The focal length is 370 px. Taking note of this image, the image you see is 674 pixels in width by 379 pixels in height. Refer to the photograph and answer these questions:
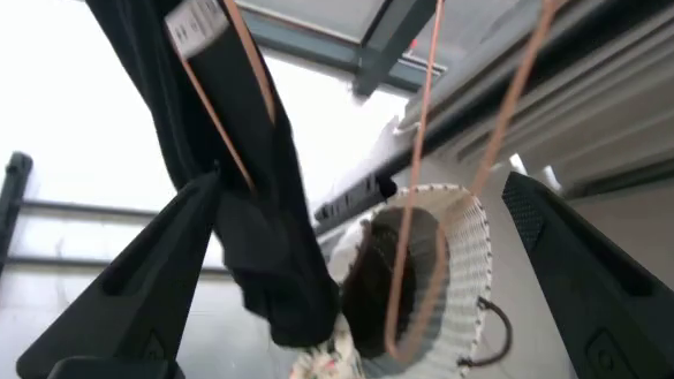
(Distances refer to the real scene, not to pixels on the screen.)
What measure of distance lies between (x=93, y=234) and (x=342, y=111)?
32.27 inches

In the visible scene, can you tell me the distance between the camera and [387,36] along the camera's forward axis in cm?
109.1

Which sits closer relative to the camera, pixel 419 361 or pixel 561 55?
pixel 561 55

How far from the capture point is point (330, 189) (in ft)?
3.949

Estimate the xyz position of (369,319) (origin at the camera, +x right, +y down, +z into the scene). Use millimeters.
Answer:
(94, 379, 1093)

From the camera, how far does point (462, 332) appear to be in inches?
31.11

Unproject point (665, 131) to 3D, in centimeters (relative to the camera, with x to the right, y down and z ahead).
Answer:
(91.9, -16.1, 105.1)

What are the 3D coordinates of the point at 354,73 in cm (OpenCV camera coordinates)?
(6.1, -41.1, 132.5)

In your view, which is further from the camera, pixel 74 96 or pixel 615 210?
pixel 615 210

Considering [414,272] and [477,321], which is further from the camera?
[414,272]

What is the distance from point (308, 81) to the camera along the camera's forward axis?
4.137 feet

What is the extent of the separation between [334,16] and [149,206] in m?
0.816

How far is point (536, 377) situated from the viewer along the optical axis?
1261 mm

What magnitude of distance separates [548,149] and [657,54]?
0.491 metres

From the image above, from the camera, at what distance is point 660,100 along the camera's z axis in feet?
3.162

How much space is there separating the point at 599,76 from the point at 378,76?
0.596 meters

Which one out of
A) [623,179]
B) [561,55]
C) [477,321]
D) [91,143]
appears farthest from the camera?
[623,179]

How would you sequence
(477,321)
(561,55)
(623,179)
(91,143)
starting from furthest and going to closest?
(623,179), (91,143), (477,321), (561,55)

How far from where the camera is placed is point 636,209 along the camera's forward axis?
1.214 metres

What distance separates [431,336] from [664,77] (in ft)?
2.574

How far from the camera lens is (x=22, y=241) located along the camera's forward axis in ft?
2.989

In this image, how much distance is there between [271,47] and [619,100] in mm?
994

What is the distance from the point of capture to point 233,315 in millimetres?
1020
